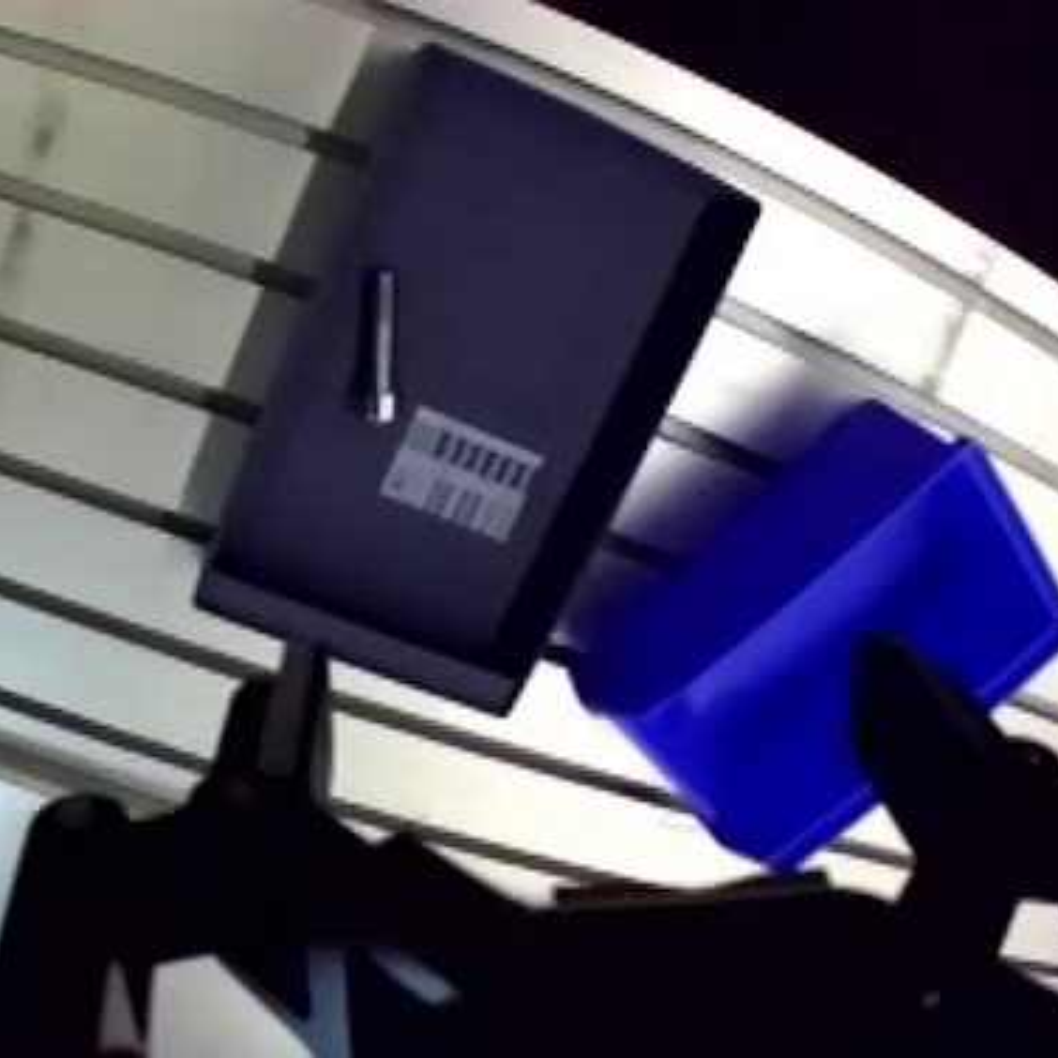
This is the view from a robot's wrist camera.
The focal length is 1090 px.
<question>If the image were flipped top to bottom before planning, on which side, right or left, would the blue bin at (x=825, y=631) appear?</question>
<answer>right</answer>
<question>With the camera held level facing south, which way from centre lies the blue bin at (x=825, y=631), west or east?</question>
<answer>west</answer>
